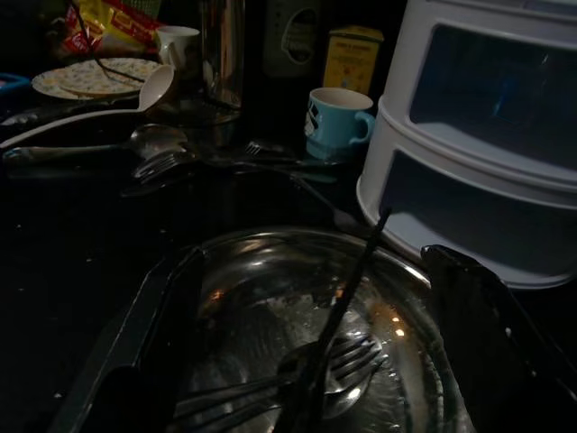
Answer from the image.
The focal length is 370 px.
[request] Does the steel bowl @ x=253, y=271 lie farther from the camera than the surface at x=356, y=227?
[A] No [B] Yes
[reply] [A]
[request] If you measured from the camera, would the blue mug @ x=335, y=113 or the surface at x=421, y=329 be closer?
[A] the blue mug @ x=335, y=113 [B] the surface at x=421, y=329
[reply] [B]
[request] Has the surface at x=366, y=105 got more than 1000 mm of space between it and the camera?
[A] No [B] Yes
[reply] [A]
